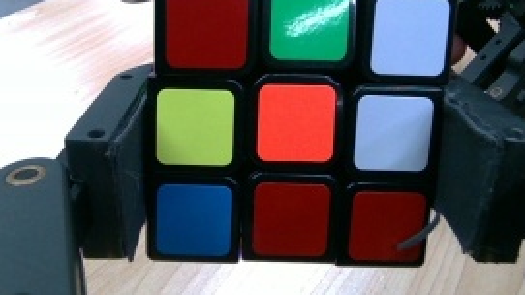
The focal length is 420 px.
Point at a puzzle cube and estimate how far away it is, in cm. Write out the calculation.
Position in the image: (301, 117)
Endpoints: (146, 110), (438, 124)
Size in pixels = sqrt((438 - 146)**2 + (124 - 110)**2) = 292 px
Physical size ~ 5.9 cm
Distance from the camera = focal length * physical size / size in pixels = 420 * 5.9 / 292 = 8.5 cm
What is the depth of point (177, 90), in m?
0.087
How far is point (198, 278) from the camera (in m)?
0.198
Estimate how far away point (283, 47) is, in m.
0.085
